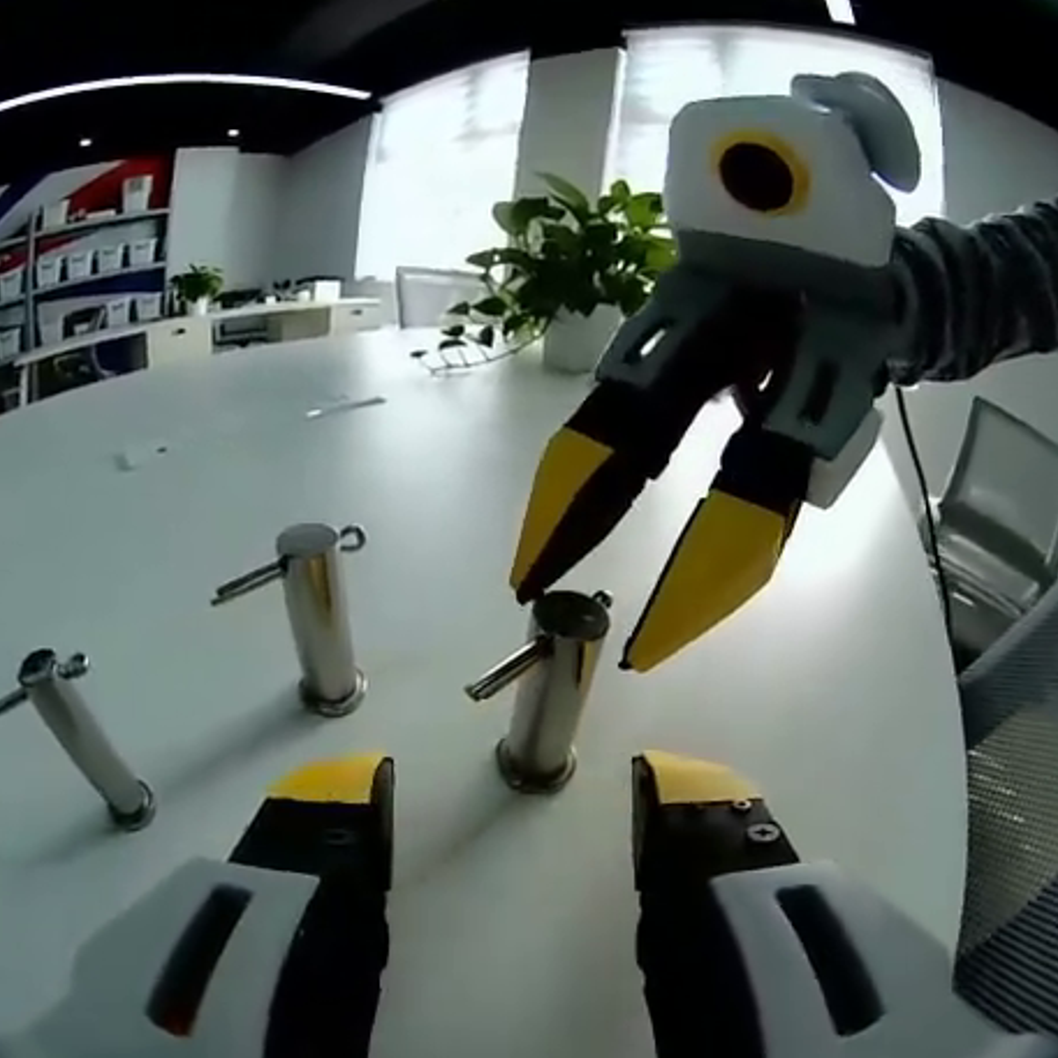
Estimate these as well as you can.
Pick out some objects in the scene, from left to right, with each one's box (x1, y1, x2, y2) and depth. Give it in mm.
white storage bin: [127, 238, 157, 269]; 3139 mm
green potted plant: [171, 264, 225, 315]; 2358 mm
metal cylinder with pin: [213, 523, 368, 718]; 130 mm
gray mesh chair: [396, 266, 484, 329]; 1576 mm
green potted plant: [440, 174, 676, 373]; 677 mm
metal cylinder with pin: [465, 590, 611, 794]; 117 mm

